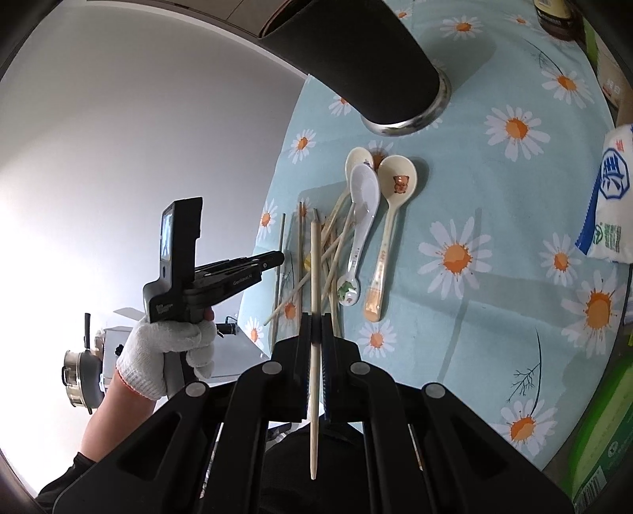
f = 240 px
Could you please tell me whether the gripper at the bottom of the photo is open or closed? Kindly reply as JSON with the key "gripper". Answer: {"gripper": "closed"}
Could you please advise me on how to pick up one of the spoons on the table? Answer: Please grasp the spoon gently around the middle of its handle and lift it slowly, keeping clear of the sticks beside it.
Depth-wise, the spot at (237, 310) or the spot at (476, 363): which comes first? Answer: The spot at (476, 363)
Estimate, in the real 3D scene, the distance from the spot at (505, 284) to the black holder seen at (356, 59). Answer: Approximately 205 millimeters
nearer the camera? the spot at (319, 123) or the spot at (449, 127) Answer: The spot at (449, 127)
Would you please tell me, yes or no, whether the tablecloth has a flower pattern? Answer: Yes, it does.
How far into the scene is the black holder seen at (356, 59), counting from the camera? Answer: Approximately 138 millimeters
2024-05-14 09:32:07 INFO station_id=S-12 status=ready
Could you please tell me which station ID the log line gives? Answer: It is S-12.
